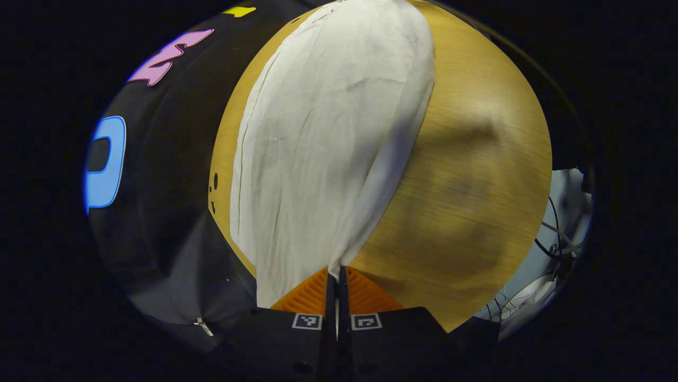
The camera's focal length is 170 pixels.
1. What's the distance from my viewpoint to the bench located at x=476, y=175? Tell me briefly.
Around 7.7 cm.
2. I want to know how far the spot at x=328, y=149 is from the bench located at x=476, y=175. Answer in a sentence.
It comes to 11.8 cm.
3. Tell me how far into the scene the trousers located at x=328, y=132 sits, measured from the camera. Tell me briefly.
Looks like 14.2 cm.
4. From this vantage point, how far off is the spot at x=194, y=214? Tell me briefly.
About 48.1 cm from the camera.
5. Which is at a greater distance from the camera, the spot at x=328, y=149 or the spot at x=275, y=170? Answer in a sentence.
The spot at x=275, y=170, it's more distant.
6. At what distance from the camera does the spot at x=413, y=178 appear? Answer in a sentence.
I'd say 10.3 cm.
